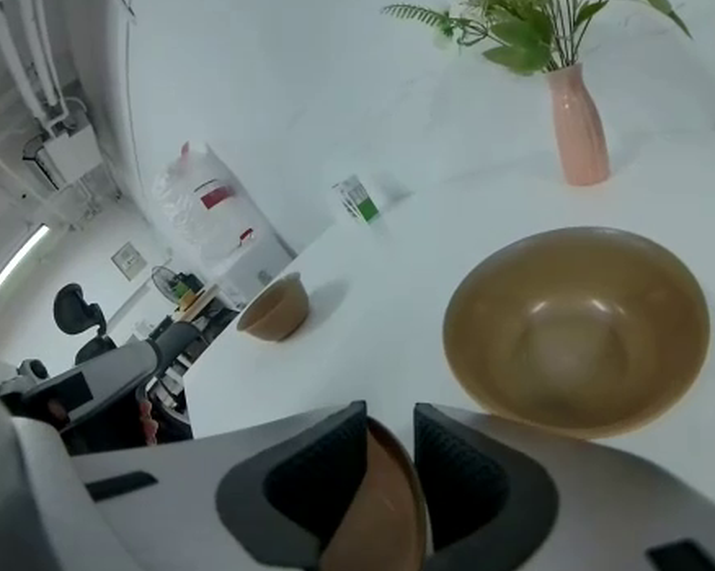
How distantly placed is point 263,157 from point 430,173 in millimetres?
580

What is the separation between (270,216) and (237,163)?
9.70 inches

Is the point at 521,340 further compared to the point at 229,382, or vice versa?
the point at 229,382

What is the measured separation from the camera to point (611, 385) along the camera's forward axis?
76 millimetres

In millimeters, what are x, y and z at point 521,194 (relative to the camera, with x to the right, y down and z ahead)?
(207, -118, 263)

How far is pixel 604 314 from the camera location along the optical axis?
0.10 metres

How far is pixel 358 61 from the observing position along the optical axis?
0.38 metres

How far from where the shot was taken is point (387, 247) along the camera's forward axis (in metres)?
0.37

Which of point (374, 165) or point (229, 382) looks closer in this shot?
point (229, 382)

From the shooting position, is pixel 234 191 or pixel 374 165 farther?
pixel 234 191

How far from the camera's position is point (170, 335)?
5.020 feet

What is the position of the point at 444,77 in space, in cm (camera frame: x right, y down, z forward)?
(13.4, -34.9, 32.2)

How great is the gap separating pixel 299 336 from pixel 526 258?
0.892 ft

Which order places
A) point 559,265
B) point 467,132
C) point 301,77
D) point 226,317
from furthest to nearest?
point 226,317, point 301,77, point 467,132, point 559,265

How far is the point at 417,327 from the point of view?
0.672 ft

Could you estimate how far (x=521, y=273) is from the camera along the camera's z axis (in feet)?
0.42

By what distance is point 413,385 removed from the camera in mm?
161

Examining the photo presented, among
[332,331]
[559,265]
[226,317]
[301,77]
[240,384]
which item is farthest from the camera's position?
[226,317]

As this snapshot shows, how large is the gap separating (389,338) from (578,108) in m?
0.30

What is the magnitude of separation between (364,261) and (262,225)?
33.47 inches

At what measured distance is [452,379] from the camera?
0.15m

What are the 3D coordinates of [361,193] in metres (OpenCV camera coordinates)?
(0.006, -0.199, 0.516)

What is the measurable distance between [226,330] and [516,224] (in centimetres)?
62.2
